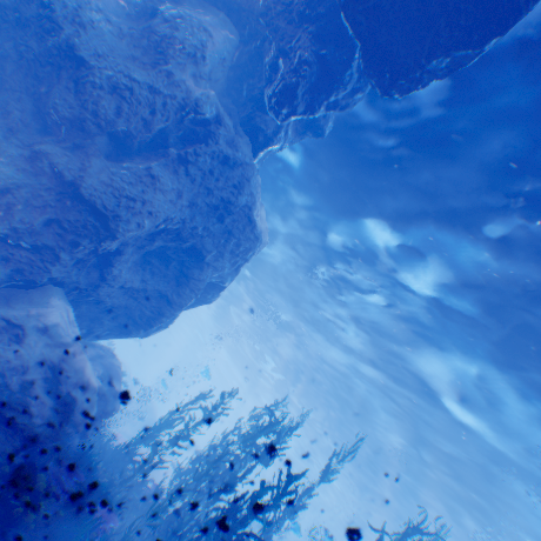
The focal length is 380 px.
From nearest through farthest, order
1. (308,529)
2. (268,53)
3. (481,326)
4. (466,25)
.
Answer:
1. (466,25)
2. (268,53)
3. (481,326)
4. (308,529)

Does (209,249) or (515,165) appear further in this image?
(209,249)

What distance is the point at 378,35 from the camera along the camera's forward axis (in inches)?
311

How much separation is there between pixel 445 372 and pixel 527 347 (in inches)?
157

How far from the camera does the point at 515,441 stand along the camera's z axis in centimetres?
1289

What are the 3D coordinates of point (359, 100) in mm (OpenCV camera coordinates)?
(2310, -4358, 9934)

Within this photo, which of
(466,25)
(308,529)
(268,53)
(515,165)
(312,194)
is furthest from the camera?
(308,529)

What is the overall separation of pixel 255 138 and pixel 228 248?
11.5 ft

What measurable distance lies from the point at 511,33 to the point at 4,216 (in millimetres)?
11093

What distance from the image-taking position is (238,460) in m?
12.0

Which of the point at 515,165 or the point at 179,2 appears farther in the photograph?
the point at 179,2

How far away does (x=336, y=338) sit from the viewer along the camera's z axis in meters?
20.0

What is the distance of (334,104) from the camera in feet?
32.3

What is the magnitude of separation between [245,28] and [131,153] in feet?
14.8

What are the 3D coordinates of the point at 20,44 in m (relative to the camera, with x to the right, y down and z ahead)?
(-5.68, -5.12, 9.05)

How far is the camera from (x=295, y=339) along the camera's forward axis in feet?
82.0

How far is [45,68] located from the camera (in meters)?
9.01

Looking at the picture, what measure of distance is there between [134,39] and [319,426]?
2934 cm

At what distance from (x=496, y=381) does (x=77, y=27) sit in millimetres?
15430

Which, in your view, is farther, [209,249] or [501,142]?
[209,249]

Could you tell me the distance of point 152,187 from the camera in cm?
956

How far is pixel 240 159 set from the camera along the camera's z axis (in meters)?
11.2

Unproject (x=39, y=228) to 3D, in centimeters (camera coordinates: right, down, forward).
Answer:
(-520, -91, 870)
